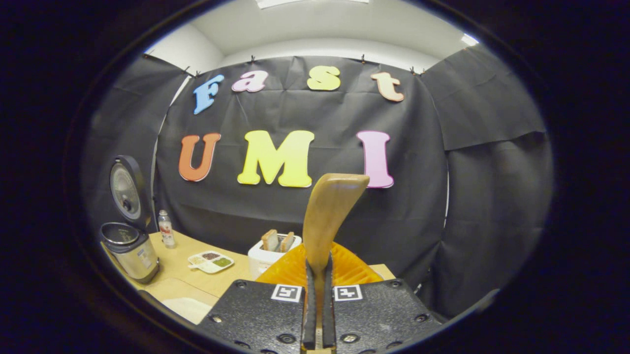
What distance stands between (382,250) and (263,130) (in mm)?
929

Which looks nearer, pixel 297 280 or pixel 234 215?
pixel 297 280

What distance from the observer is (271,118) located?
2.490 ft

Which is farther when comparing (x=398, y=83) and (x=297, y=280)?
(x=398, y=83)

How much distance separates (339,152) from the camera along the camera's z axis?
2.412 feet

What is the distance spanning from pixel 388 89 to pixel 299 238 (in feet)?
3.382

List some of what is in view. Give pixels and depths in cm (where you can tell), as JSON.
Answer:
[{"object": "small clear bottle", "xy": [166, 229]}, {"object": "silver round rice cooker", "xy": [130, 248]}, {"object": "smooth light-brown wooden spoon", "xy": [327, 216], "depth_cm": 9.3}]

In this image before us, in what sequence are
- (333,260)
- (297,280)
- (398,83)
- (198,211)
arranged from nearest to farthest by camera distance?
1. (297,280)
2. (333,260)
3. (198,211)
4. (398,83)

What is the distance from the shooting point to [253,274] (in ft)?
1.083

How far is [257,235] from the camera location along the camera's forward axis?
0.683 m

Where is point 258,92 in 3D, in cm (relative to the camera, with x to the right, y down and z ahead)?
(-34.1, -58.7, 76.4)

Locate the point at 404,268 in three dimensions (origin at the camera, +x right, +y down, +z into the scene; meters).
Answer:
(0.504, 0.570, 0.666)

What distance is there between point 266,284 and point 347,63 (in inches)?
48.65

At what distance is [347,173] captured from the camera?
2.371ft

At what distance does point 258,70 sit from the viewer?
2.563 ft

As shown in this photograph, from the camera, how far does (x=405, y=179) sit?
2.318ft

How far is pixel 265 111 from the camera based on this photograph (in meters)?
0.760

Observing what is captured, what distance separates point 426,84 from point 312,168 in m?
1.077
